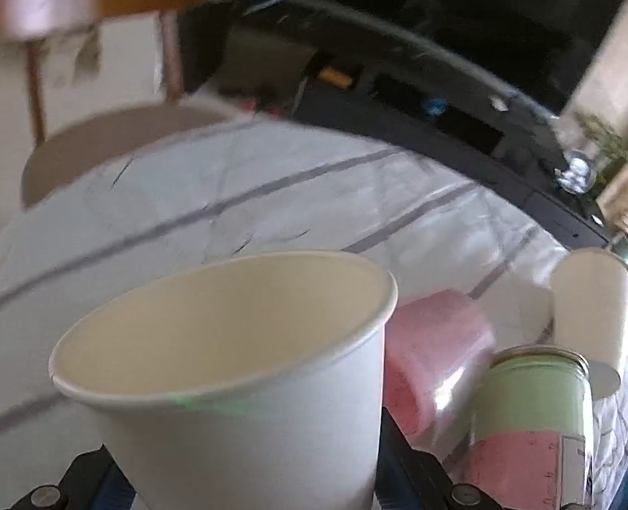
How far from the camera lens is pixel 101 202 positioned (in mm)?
212

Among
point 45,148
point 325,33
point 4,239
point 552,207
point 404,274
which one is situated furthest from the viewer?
point 552,207

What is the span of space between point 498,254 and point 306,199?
15.9 cm

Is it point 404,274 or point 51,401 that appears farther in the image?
point 404,274

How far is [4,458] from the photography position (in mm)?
116

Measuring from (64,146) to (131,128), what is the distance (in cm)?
13.7

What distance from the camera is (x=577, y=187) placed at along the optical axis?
1.572 metres

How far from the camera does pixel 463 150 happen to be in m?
1.511

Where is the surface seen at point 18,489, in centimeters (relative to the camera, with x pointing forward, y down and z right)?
(11.1, 9.1, -11.5)

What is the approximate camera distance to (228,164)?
26.1cm

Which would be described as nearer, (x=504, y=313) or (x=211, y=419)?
(x=211, y=419)

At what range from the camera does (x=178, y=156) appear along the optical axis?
0.253 meters

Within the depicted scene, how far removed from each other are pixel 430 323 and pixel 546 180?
6.003 ft

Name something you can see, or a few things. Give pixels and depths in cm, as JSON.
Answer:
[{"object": "white paper cup", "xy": [241, 423], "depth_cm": 5.7}, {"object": "desk", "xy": [50, 284], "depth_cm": 17.1}, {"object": "pink cup", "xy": [434, 360], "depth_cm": 14.8}]

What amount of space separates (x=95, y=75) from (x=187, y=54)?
45.9 cm

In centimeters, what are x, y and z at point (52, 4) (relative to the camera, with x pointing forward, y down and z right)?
(49.5, -45.4, -41.4)

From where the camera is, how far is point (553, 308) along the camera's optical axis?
270 mm

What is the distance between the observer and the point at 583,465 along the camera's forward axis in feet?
0.434
